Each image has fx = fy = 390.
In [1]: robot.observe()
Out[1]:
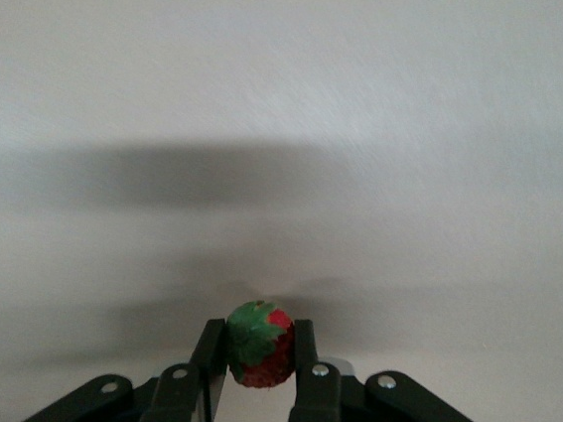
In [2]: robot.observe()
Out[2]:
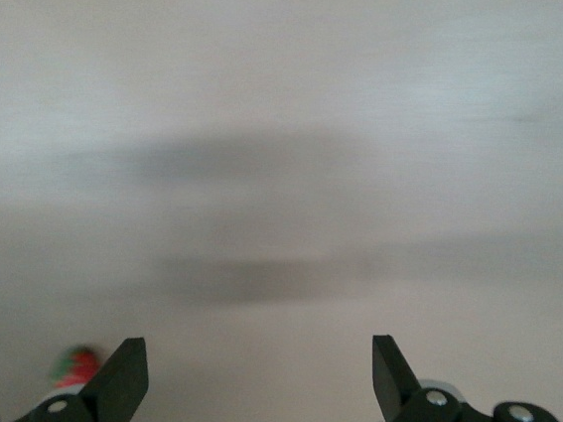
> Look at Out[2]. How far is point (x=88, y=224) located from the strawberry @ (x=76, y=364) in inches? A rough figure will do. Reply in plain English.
The straight-line distance between point (x=88, y=224) and the strawberry @ (x=76, y=364) is 4 in.
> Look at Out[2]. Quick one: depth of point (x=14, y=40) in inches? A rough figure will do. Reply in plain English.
Point (x=14, y=40) lies at roughly 10 in from the camera.
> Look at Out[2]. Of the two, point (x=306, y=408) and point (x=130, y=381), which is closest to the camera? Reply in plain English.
When point (x=306, y=408) and point (x=130, y=381) are compared by distance to the camera, the closer is point (x=130, y=381).
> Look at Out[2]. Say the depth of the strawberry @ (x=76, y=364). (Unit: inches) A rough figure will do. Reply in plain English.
The distance from the camera to the strawberry @ (x=76, y=364) is 11 in.
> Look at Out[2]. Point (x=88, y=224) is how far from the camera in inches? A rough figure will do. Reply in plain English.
The estimated depth of point (x=88, y=224) from the camera is 11 in.
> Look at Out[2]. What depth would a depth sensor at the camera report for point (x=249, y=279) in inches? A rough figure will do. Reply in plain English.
From the lens, point (x=249, y=279) is about 11 in away.
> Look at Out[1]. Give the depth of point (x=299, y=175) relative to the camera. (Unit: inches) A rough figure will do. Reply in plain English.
Measured from the camera, point (x=299, y=175) is 7 in away.
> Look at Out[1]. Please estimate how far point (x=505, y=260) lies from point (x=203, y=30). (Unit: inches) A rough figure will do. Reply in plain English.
From point (x=505, y=260) to point (x=203, y=30) it is 7 in.
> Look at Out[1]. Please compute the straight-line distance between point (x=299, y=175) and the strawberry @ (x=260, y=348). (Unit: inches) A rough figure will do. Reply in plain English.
The Euclidean distance from point (x=299, y=175) to the strawberry @ (x=260, y=348) measures 3 in.
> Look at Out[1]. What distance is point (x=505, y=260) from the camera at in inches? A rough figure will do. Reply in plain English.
Point (x=505, y=260) sits 7 in from the camera.
